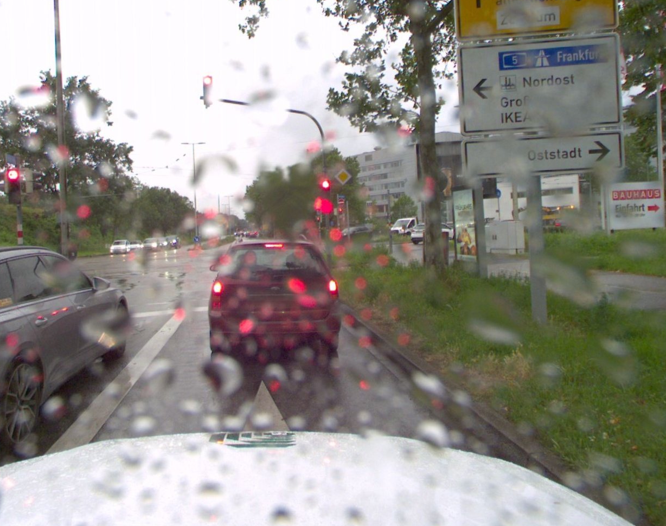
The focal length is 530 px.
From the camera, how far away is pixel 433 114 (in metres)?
7.26

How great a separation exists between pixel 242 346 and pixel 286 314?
63cm

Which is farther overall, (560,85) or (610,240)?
(610,240)

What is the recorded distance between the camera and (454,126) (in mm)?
7256

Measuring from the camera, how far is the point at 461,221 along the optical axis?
7.40 meters

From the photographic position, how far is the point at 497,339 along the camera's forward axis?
247 inches

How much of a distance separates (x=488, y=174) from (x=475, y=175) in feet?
0.51

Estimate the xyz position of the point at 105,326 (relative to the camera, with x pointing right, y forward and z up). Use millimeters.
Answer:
(-2518, 5496, -692)

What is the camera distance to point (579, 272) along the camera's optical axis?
14907 mm

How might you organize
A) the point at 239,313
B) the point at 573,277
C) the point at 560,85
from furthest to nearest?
the point at 573,277
the point at 560,85
the point at 239,313

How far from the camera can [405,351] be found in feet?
21.6

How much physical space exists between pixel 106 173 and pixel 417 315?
60195mm

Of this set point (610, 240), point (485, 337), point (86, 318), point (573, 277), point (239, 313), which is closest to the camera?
point (86, 318)

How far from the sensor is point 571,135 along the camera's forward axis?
7.19m

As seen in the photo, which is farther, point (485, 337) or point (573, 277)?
point (573, 277)

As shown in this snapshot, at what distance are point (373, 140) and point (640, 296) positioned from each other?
3.74 metres

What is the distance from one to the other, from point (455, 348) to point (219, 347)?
3230mm

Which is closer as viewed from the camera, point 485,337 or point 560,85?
point 485,337

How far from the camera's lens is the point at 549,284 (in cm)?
1268

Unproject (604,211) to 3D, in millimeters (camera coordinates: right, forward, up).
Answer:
(11469, 25074, 2282)

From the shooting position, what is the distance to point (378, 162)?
24.1 ft

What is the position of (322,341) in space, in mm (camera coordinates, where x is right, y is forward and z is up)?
(-171, 6510, -930)

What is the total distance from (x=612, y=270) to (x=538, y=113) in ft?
30.8
